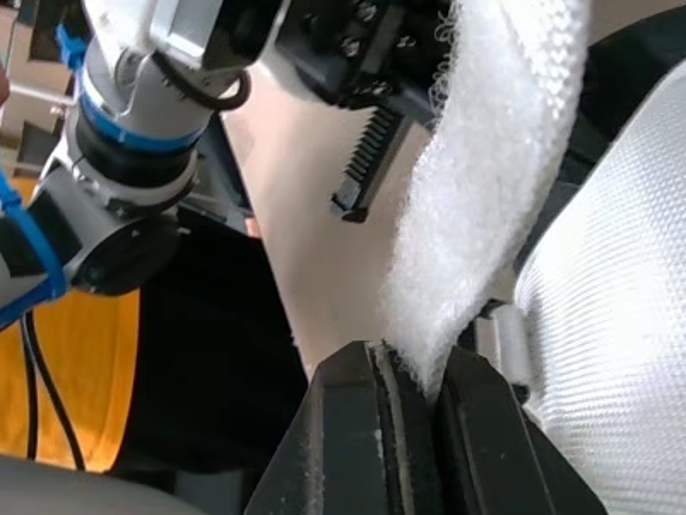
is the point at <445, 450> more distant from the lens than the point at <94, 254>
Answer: no
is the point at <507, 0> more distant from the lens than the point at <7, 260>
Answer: no
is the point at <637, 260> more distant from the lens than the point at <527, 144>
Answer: yes
